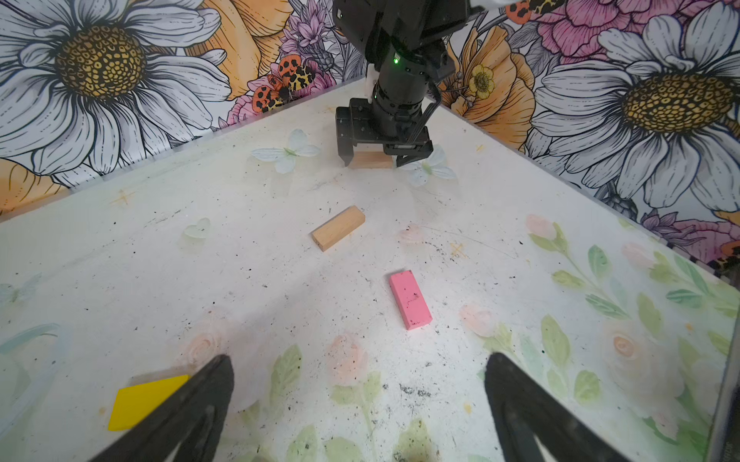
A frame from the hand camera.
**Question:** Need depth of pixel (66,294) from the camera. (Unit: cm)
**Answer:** 30.2 centimeters

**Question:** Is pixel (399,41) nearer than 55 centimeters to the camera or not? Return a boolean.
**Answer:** True

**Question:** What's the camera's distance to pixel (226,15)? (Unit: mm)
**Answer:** 413 millimeters

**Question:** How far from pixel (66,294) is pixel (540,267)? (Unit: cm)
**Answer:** 58.8 centimeters

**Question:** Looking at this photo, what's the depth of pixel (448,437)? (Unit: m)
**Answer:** 0.244 meters

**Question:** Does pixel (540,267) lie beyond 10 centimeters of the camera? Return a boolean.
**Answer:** True

